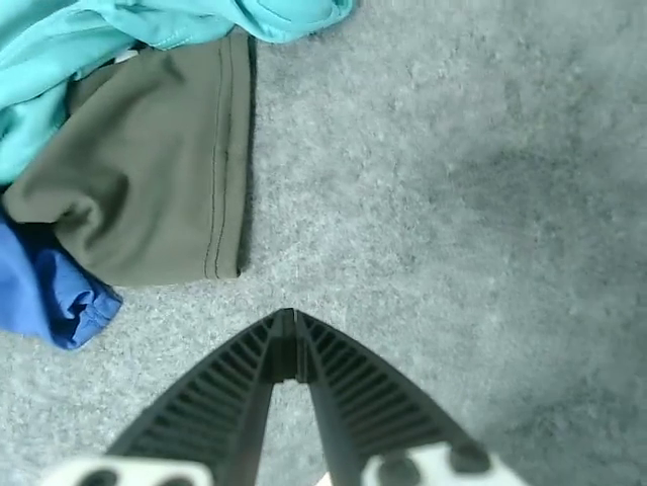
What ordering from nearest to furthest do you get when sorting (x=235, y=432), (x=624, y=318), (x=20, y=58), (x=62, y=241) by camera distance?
(x=235, y=432) < (x=624, y=318) < (x=20, y=58) < (x=62, y=241)

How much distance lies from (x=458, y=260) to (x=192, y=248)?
0.491 ft

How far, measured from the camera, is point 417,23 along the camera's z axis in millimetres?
249

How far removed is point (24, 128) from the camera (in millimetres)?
253

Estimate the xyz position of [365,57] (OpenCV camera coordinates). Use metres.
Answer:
(0.024, -0.104, 0.255)

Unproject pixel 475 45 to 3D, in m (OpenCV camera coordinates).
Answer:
(0.081, -0.105, 0.242)

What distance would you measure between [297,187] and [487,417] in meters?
0.159

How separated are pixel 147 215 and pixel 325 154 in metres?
0.114

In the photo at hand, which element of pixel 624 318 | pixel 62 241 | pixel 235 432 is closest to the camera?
pixel 235 432

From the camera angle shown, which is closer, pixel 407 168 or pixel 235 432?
pixel 235 432

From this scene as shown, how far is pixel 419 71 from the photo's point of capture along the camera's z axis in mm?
248

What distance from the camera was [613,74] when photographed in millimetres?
227

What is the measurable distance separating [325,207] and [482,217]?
85 mm

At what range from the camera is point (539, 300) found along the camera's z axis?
23.3 centimetres

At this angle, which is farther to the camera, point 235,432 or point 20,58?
point 20,58

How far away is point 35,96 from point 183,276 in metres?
0.128

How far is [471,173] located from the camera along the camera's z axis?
0.796 ft

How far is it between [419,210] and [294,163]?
7.6cm

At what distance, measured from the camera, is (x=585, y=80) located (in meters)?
0.229

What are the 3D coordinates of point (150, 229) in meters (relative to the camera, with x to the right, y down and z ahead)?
(-0.104, -0.009, 0.276)

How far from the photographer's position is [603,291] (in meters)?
0.227

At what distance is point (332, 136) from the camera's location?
260 millimetres
